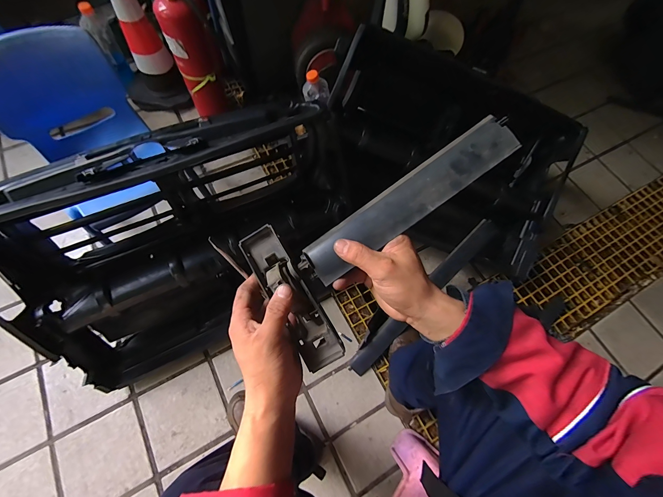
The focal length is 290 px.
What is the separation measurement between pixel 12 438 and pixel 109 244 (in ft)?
1.862

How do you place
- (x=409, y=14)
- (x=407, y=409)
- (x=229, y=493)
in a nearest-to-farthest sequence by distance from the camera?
(x=229, y=493), (x=407, y=409), (x=409, y=14)

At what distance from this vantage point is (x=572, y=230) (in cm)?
113.3

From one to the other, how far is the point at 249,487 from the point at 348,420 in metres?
0.640

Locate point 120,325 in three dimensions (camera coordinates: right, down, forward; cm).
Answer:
(-60.0, 22.0, 81.9)

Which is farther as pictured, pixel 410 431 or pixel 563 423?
pixel 410 431

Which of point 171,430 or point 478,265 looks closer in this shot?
point 171,430

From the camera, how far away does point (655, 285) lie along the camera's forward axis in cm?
105.8

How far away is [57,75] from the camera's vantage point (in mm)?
661

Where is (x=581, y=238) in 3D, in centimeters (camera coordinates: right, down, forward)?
(97.5, -3.7, 112.3)

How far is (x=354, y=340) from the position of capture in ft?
2.983

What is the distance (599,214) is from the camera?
3.831 ft

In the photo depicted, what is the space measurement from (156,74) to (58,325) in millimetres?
1032

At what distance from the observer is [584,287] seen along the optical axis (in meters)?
1.047

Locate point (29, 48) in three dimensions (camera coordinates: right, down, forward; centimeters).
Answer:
(-64.5, -42.6, 61.3)

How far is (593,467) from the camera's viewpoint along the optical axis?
272 mm

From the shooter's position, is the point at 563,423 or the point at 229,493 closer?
the point at 229,493

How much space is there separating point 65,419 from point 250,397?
87.6cm

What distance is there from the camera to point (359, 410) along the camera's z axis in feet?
2.754

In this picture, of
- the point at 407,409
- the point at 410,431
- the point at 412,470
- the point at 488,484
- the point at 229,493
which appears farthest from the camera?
the point at 410,431

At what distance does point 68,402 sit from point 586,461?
3.714 ft

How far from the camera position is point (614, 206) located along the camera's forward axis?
1195mm

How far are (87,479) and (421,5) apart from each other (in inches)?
66.97
